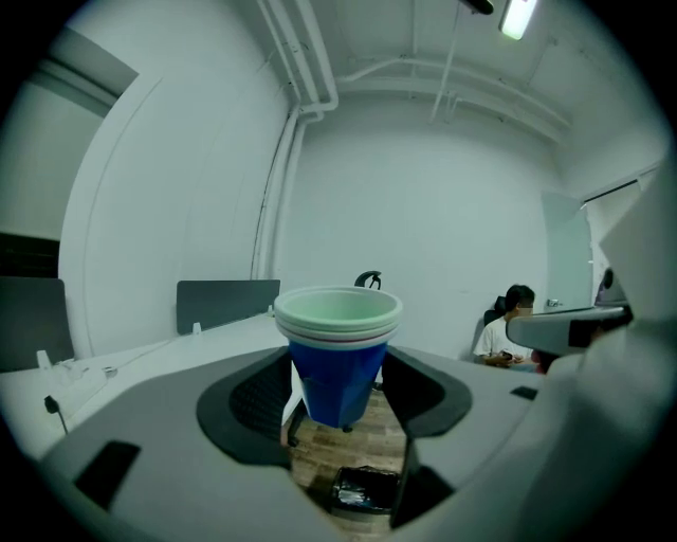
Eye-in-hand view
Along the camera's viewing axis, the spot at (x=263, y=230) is 1.103 metres out.
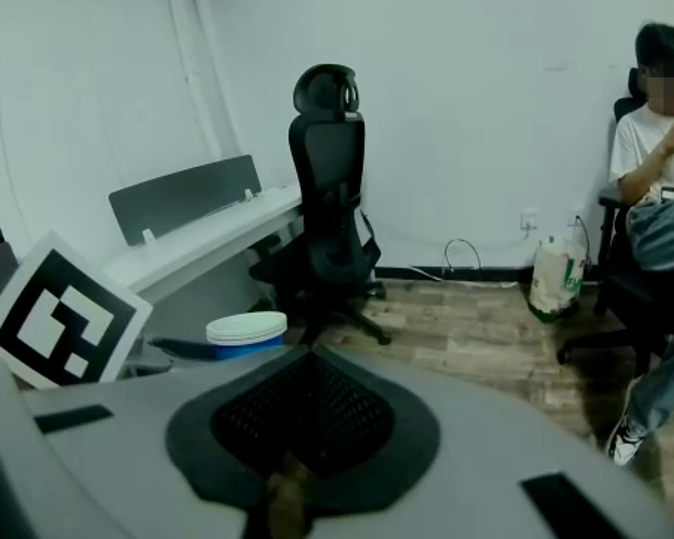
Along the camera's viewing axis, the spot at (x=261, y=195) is 1.125 metres out.
